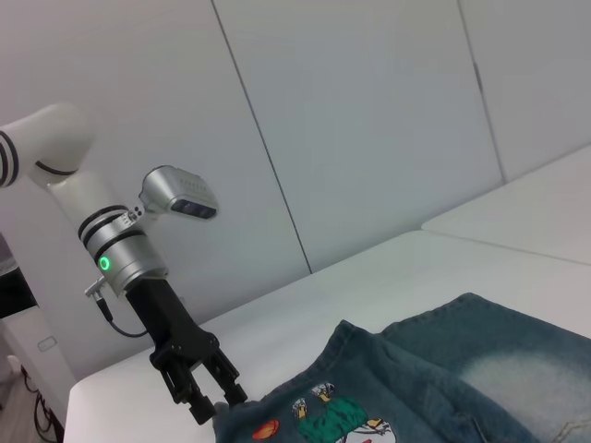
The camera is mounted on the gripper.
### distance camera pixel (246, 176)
85.4 cm

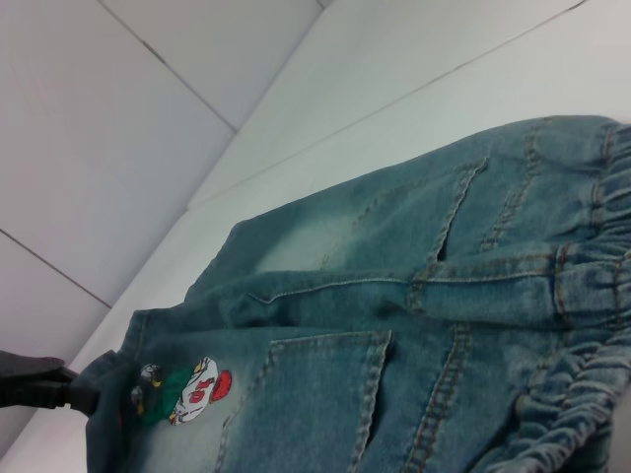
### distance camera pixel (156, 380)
56.6 cm

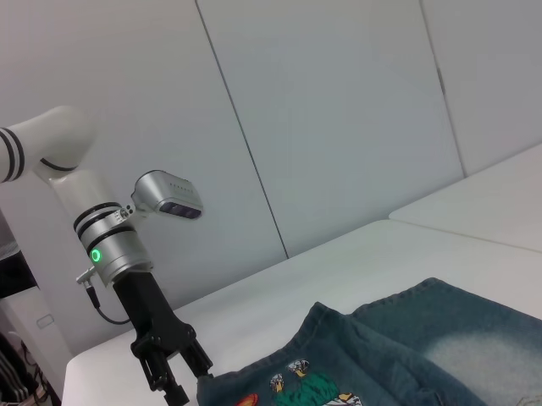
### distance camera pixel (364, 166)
92.6 cm

